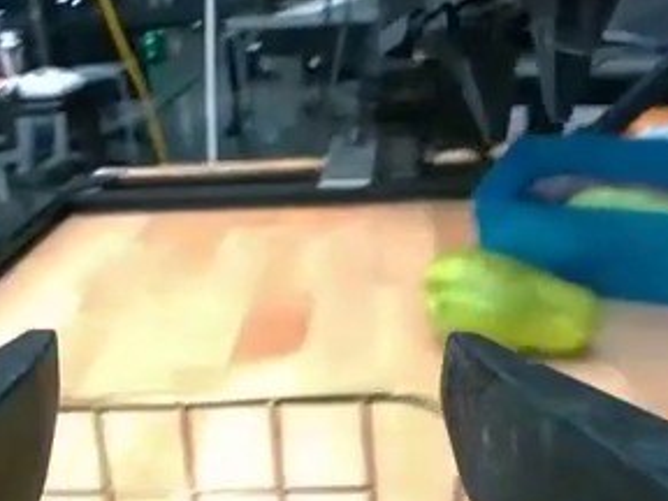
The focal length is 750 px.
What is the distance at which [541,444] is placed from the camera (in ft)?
0.285

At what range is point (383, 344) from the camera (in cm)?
51.7

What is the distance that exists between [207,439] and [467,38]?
0.924 feet

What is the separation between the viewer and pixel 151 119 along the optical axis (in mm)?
2805

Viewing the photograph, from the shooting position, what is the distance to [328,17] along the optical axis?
45.92 inches

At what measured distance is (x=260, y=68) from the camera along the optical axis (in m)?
1.256

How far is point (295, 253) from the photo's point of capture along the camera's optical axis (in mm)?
670

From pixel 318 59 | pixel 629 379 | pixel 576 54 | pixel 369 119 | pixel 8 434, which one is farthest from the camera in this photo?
pixel 318 59

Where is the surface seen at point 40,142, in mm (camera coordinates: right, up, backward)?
(-1121, 413, -2723)

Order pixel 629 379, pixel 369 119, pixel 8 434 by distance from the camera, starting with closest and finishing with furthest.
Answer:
pixel 8 434 < pixel 629 379 < pixel 369 119

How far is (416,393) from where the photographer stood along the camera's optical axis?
46.1cm

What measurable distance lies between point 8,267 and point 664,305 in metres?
0.536

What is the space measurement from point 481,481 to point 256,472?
0.315 meters

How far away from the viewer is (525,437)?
0.090 m

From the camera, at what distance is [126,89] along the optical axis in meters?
2.676

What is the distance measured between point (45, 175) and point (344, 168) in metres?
2.341

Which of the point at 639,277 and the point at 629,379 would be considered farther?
the point at 639,277

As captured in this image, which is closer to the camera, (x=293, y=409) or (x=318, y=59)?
(x=293, y=409)

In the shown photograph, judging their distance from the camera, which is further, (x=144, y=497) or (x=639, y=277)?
(x=639, y=277)

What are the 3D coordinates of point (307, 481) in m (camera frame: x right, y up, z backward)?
(-0.015, -0.117, -0.389)

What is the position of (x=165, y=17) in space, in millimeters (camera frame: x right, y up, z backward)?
(-668, 926, -2895)

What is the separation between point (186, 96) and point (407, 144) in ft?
7.403

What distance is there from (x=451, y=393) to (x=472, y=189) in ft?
2.216
